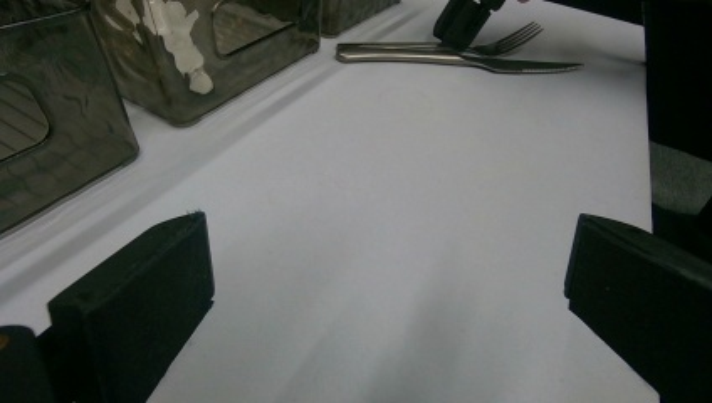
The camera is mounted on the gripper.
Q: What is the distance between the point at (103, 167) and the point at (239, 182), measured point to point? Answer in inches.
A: 2.6 inches
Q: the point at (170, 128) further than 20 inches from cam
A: no
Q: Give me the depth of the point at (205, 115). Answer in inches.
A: 9.1 inches
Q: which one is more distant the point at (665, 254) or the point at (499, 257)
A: the point at (499, 257)
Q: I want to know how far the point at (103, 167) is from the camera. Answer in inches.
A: 7.2 inches
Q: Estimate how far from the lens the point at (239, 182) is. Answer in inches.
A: 7.7 inches
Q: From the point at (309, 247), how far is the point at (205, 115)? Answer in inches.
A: 4.7 inches
